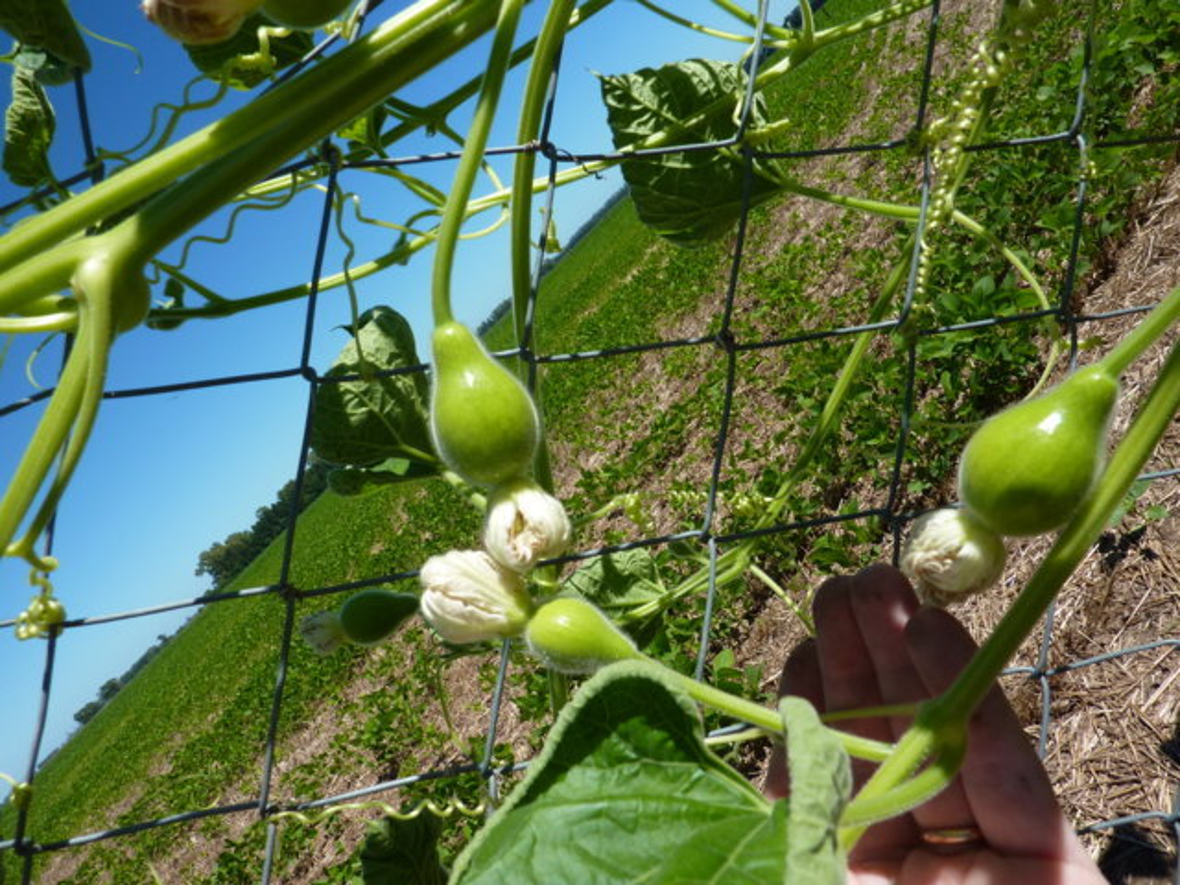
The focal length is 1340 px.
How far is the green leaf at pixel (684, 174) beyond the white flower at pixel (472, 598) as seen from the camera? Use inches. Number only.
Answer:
7.7
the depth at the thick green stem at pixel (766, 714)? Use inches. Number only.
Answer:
13.4
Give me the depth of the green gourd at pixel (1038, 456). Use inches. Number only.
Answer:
13.6
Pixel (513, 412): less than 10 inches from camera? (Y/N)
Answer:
N
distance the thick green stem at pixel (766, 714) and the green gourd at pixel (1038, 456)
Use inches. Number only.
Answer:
3.8
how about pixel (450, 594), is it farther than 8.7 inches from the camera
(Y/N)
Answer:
Y
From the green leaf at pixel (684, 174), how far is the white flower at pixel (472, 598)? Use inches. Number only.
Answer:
10.2
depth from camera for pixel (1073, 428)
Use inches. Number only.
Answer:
13.7
